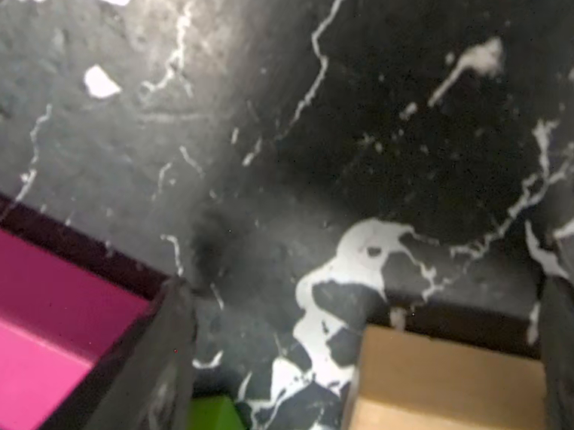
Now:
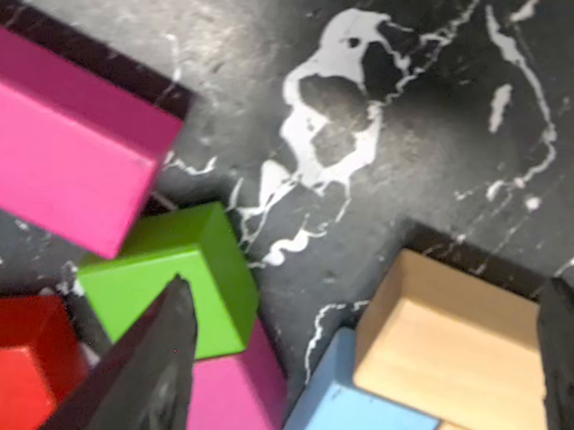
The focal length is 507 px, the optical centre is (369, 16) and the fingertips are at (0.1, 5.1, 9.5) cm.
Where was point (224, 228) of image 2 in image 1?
[233, 420]
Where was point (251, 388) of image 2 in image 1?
out of view
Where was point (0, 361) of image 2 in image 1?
out of view
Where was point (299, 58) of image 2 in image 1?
[313, 264]
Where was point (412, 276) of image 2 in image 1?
out of view
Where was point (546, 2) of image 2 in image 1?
out of view
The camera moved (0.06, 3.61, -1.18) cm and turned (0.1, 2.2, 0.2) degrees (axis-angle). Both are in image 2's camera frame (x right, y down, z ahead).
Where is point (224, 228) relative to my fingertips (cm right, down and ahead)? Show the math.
In image 1: (233, 420)
Lens distortion: small
With the camera's turn undone = (233, 420) rotated by (-0.1, -2.2, -0.2) degrees = (213, 426)
Parallax in y = 426 − 228 = 198 px
Pixels from centre = 426 − 16 = 410 px
Depth = (focal length × move down − pixels from centre × move ahead) ÷ parallax = (507 × 3.61 − 410 × (-1.18)) ÷ 198 = (1830.27 − (-483.8)) ÷ 198 = 2314.07 ÷ 198 = 11.7 cm
Right of the camera ≈ -3.3 cm
Down from the camera ≈ 4.6 cm
Offset = (right, down, depth) − fingertips = (-3.3, 4.6, 11.7) − (0.1, 5.1, 9.5) = (-3.4, -0.5, 2.2) cm
Would closing now pinch that exact spot? no
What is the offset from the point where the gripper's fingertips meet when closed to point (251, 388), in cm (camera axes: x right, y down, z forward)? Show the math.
In image 1: out of view, so can't triangulate
Depth ≈ 12.3 cm
Right of the camera ≈ -2.8 cm
Down from the camera ≈ 8.4 cm
Offset = (right, down, depth) − fingertips = (-2.8, 8.4, 12.3) − (0.1, 5.1, 9.5) = (-2.9, 3.3, 2.8) cm
Would closing now pinch that exact spot? no
